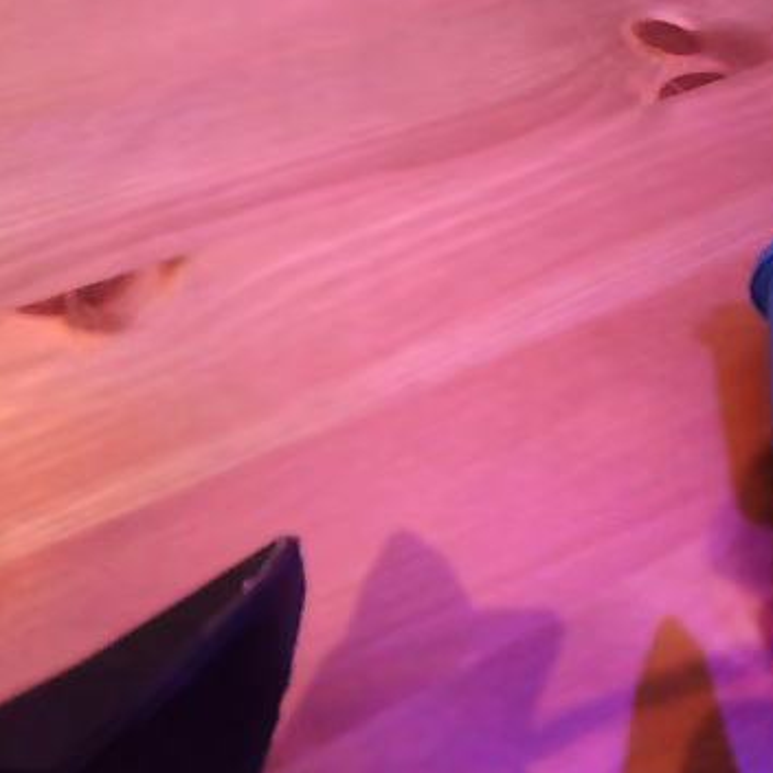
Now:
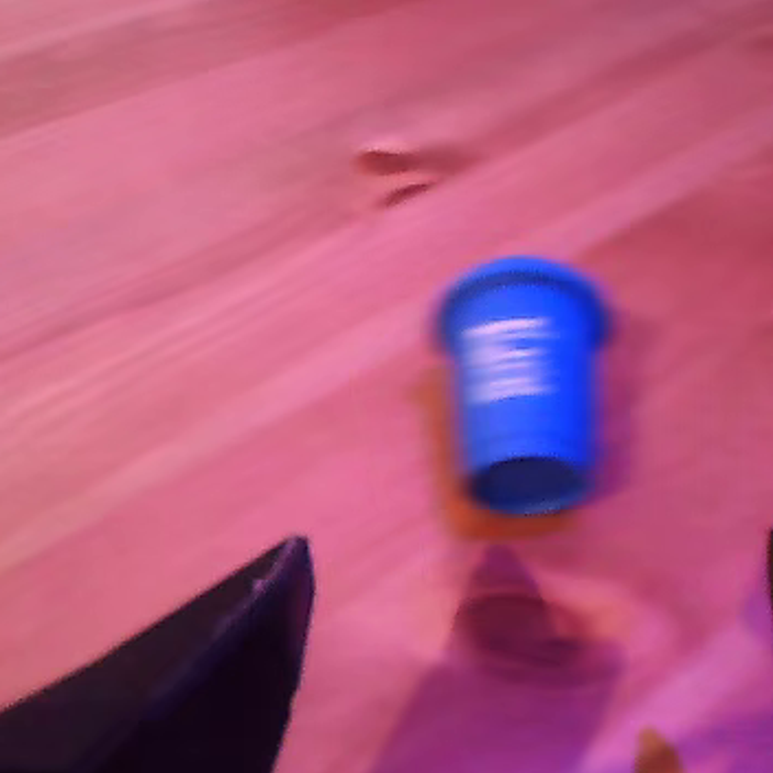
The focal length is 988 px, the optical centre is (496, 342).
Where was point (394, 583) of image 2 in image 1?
[685, 556]
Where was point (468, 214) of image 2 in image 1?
[766, 121]
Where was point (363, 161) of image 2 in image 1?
[646, 32]
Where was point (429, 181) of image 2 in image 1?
[721, 70]
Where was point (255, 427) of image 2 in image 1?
[531, 338]
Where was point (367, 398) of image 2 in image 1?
[653, 328]
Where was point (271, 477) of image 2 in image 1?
[548, 402]
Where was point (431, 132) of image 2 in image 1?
[724, 10]
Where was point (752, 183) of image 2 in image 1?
out of view
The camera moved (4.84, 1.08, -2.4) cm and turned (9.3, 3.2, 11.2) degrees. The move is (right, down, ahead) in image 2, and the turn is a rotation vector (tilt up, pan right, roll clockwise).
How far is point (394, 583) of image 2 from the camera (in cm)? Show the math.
Same point in image 1: (685, 556)
Lens distortion: small
Corrected for the turn = (685, 556) rotated by (-9.3, -3.2, -11.2) degrees = (691, 689)
Parallax in x = 691 - 394 = 297 px
Pixels from centre = 691 - 496 = 195 px
Depth = (focal length * move right - pixels from centre * move ahead) / parallax = (988 * 4.84 - 195 * (-2.4)) / 297 = (4781.92 - (-468)) / 297 = 5249.92 / 297 = 17.7 cm
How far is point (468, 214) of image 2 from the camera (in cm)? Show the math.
Same point in image 1: (766, 121)
Lens distortion: small
Corrected for the turn = (766, 121) rotated by (-9.3, -3.2, -11.2) degrees = (671, 245)
Parallax in x = 671 - 468 = 203 px
Pixels from centre = 671 - 496 = 175 px
Depth = (focal length * move right - pixels from centre * move ahead) / parallax = (988 * 4.84 - 175 * (-2.4)) / 203 = (4781.92 - (-420)) / 203 = 5201.92 / 203 = 25.6 cm
